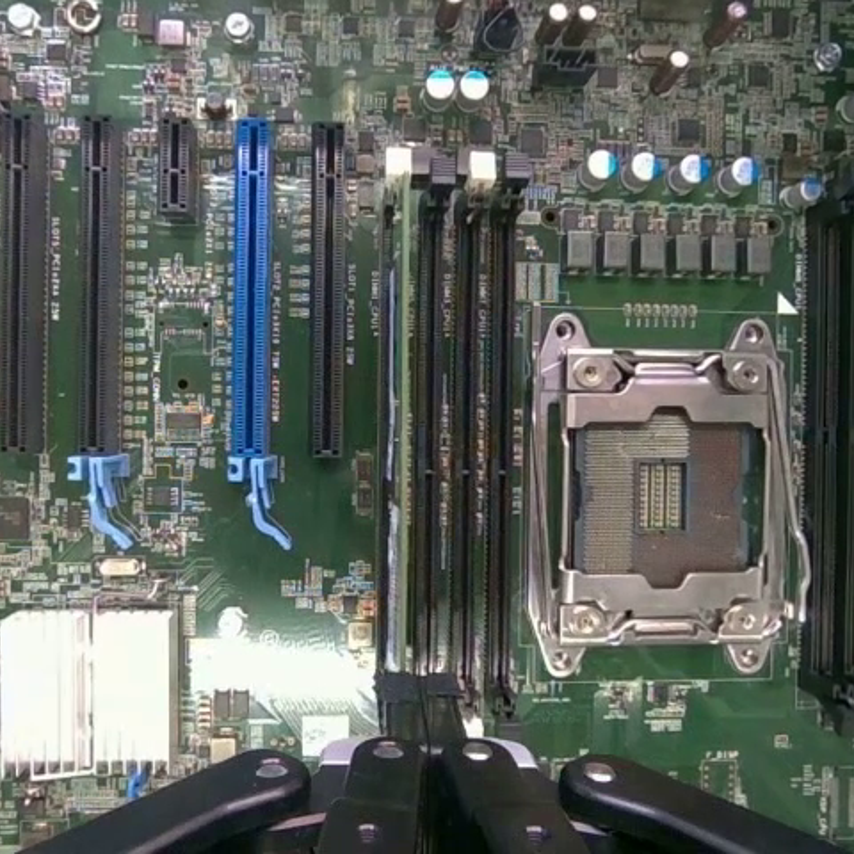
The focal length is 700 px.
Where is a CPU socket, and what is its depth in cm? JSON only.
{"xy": [662, 511], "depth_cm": 20.0}
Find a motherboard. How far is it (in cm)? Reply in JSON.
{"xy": [290, 356], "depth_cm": 19.6}
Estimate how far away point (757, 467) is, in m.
0.201
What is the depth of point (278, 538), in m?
0.191
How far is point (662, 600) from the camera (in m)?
0.197
